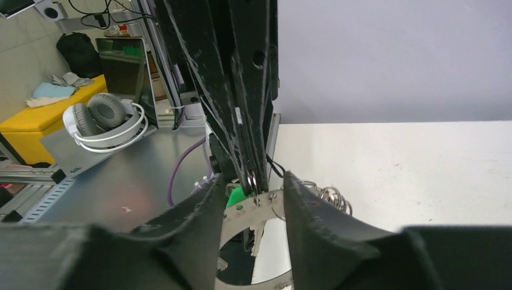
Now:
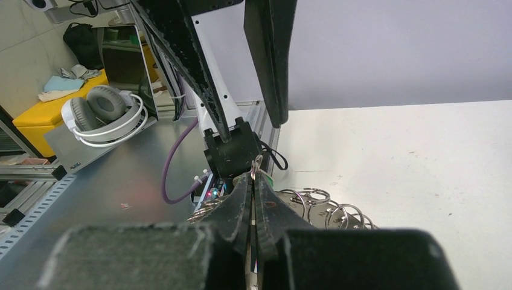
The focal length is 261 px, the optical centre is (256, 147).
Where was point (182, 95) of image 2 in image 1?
[181, 105]
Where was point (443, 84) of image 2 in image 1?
[424, 104]
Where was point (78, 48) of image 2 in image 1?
[71, 56]
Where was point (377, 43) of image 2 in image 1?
[366, 65]
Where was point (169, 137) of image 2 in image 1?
[168, 145]
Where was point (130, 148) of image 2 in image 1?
[128, 155]
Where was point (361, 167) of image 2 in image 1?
[352, 177]
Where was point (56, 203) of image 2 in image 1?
[55, 206]
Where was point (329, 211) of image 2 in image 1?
hidden
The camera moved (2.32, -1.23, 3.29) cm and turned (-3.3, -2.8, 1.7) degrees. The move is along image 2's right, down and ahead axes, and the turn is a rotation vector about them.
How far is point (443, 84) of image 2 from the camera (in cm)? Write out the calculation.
Same point in image 1: (424, 104)
Lens distortion: small
Corrected for the turn = (424, 104) rotated by (3.3, 2.8, -1.7) degrees = (443, 81)
Shift in y = 81 - 84 = -3 px, too small to triangulate
Depth ≈ 58.1 cm
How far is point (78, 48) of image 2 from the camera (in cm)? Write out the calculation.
Same point in image 1: (71, 56)
Lens distortion: small
Corrected for the turn = (71, 56) rotated by (3.3, 2.8, -1.7) degrees = (83, 47)
Shift in x = 83 - 78 = 5 px, too small to triangulate
Depth ≈ 232.7 cm
